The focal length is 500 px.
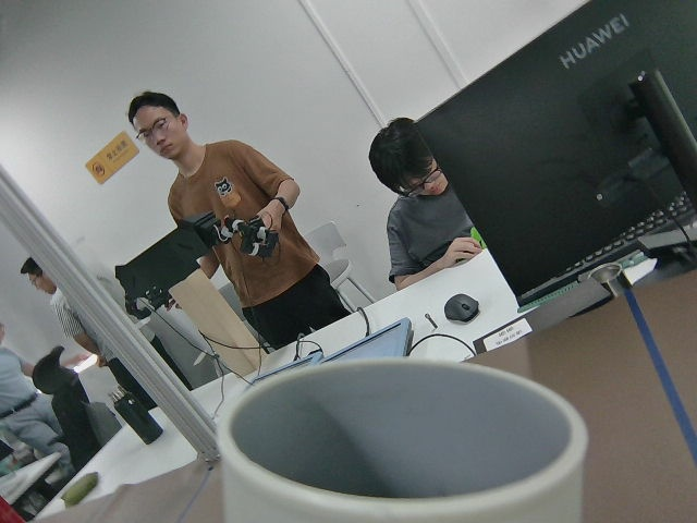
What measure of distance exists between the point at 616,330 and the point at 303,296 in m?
1.524

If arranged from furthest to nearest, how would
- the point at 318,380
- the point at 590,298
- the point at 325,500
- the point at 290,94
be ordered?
the point at 290,94 > the point at 590,298 > the point at 318,380 > the point at 325,500

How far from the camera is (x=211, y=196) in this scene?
6.691ft

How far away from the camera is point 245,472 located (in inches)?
3.91

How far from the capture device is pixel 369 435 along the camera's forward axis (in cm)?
16.2

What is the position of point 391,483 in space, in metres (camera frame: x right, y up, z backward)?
(0.014, -0.073, -0.164)

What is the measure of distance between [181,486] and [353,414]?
993 mm

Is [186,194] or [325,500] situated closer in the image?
[325,500]

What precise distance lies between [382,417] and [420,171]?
135.6cm

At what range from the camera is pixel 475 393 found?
0.153 m

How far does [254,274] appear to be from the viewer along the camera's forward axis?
2.037 metres

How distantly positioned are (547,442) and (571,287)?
0.933 metres

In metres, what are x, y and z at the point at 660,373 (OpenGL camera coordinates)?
(0.330, -0.120, -0.533)

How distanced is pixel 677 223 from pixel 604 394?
407 mm

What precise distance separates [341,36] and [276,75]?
397 mm

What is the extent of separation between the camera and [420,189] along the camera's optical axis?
4.994ft

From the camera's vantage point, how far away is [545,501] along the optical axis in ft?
0.306

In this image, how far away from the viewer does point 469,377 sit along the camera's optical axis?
154 mm

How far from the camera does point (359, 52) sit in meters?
2.462

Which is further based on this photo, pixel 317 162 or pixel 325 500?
pixel 317 162

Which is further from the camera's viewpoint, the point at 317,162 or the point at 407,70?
the point at 317,162

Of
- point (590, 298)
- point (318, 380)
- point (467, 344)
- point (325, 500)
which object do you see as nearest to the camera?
point (325, 500)

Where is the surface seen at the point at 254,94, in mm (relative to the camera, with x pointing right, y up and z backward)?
(-507, 879, -2672)
